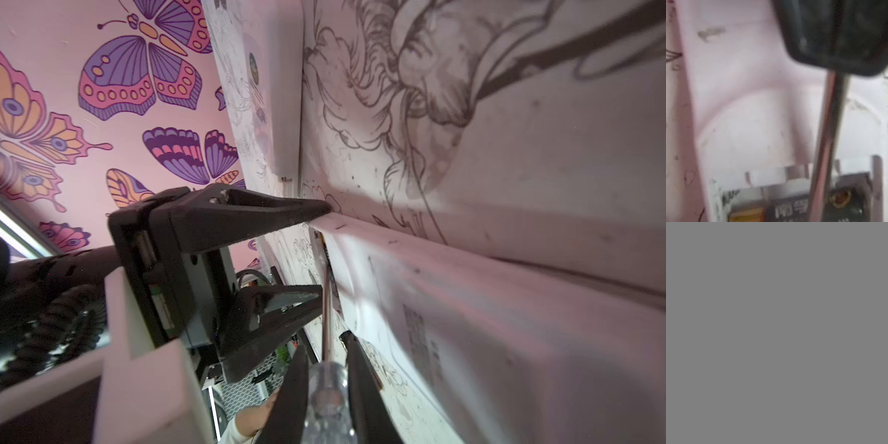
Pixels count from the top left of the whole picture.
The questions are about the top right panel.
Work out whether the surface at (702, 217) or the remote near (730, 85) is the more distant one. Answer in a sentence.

Comparing how far the surface at (702, 217) and the remote near (730, 85) are from the camera, the farther is the surface at (702, 217).

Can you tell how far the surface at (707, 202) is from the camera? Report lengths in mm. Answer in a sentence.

The depth of the surface at (707, 202) is 80 millimeters.

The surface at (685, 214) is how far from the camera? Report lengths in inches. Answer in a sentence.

The distance between the lens and the surface at (685, 214) is 4.0 inches.

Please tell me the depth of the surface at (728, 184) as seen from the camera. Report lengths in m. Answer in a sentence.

The camera is separated from the surface at (728, 184) by 0.078 meters.

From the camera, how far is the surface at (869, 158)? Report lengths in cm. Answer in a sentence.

The surface at (869, 158) appears at a camera distance of 7.6 centimeters.

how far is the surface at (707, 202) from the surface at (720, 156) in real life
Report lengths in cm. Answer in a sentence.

The distance from the surface at (720, 156) to the surface at (707, 202) is 1.4 centimeters.

